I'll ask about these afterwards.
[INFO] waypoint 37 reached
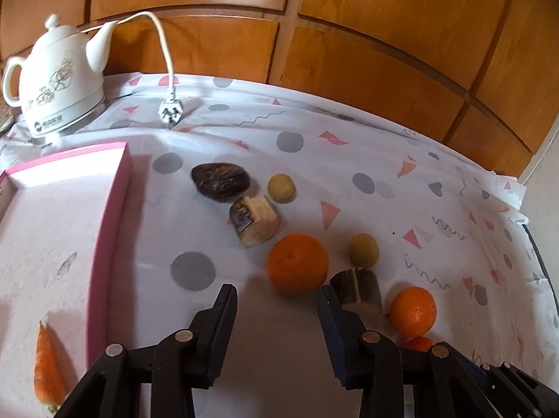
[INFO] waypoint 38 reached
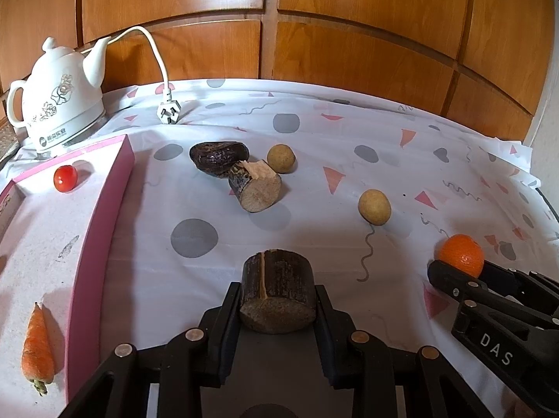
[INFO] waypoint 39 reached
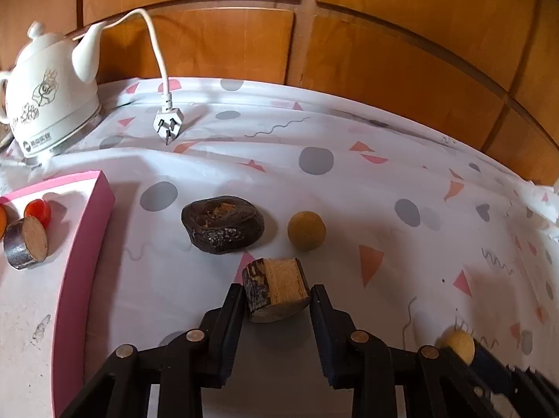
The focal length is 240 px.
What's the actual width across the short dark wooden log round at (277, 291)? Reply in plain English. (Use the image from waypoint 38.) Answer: Measured across, the short dark wooden log round at (277, 291) comes to 3.2 cm.
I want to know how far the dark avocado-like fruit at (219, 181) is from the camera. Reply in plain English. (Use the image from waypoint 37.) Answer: The camera sees the dark avocado-like fruit at (219, 181) at a depth of 17.7 cm.
